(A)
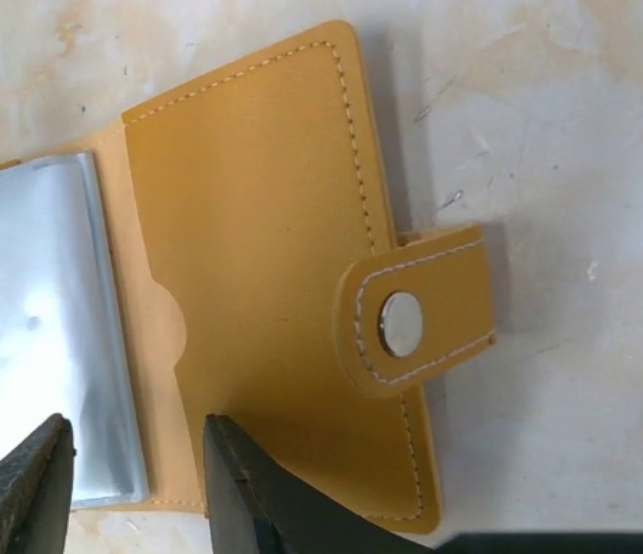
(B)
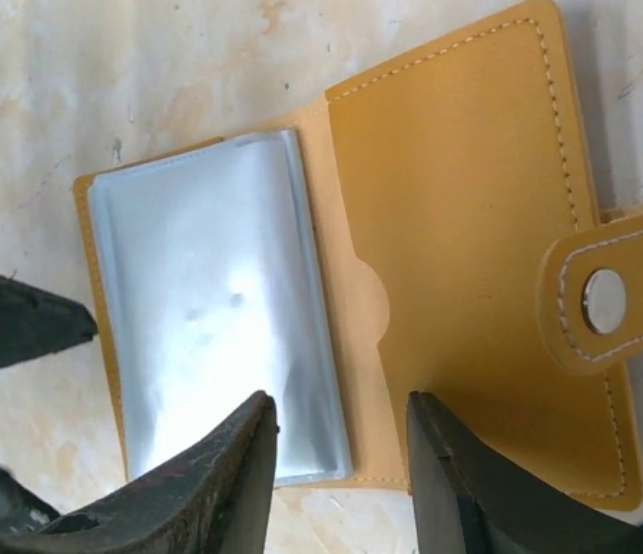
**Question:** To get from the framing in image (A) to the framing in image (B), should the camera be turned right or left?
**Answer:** Left.

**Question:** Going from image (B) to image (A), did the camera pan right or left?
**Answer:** Right.

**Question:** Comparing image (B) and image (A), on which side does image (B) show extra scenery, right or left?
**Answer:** Left.

